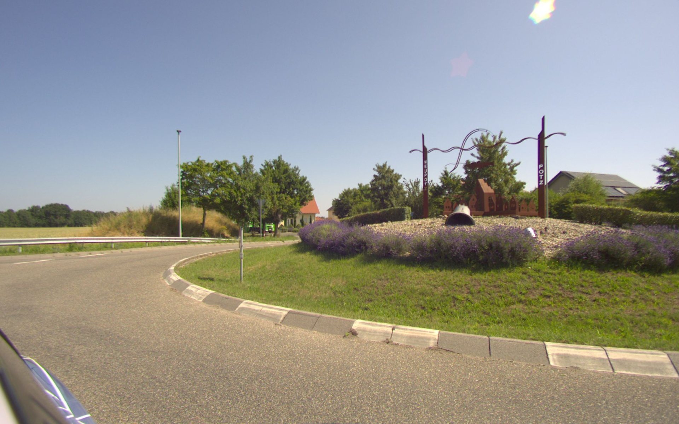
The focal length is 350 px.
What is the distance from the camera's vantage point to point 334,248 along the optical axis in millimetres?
9730

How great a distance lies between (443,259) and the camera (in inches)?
294

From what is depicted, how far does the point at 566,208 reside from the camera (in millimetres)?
34152

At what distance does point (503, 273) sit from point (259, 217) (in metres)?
25.8

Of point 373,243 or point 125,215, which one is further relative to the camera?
point 125,215

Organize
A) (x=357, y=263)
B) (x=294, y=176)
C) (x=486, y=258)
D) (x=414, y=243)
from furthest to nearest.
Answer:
(x=294, y=176) > (x=357, y=263) > (x=414, y=243) > (x=486, y=258)

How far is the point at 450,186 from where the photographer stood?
40391 mm

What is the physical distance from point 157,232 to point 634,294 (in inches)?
1327

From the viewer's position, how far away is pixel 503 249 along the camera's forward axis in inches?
273

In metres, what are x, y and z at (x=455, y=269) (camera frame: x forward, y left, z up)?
(7.13, -2.45, -1.16)

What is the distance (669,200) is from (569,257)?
32683 mm

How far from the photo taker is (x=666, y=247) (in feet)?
21.4

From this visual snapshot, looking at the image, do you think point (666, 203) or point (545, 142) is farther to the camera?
point (666, 203)

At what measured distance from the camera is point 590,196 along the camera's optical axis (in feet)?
121

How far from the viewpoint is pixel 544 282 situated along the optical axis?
20.4 feet

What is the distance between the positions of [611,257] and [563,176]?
47.2 meters

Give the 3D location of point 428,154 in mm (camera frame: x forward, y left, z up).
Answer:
(14730, -3930, 2299)

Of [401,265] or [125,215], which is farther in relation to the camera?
[125,215]

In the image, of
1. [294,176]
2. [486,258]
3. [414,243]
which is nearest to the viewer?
[486,258]

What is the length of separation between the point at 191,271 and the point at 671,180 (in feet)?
127

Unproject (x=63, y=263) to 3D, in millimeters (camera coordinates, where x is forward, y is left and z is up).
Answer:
(14089, 10815, -2041)

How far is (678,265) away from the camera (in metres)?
6.30

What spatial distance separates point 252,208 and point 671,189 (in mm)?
37965
